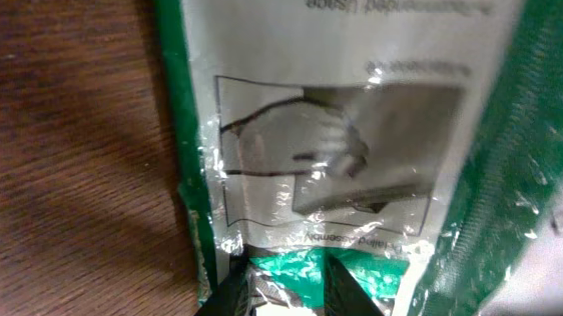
- dist the spot at (240, 243) to the spot at (458, 103) (inches): 3
- distance from camera to the spot at (416, 185) (inches): 4
- the spot at (57, 312) z distance from camera (inches): 3
- the spot at (240, 243) depth (inches): 4
- the spot at (90, 222) distance from the spot at (383, 286) (inches): 4
- closer to viewer the spot at (458, 103) vs the spot at (383, 286): spot at (458, 103)
- farther one between the spot at (467, 175) and the spot at (90, 222): spot at (467, 175)
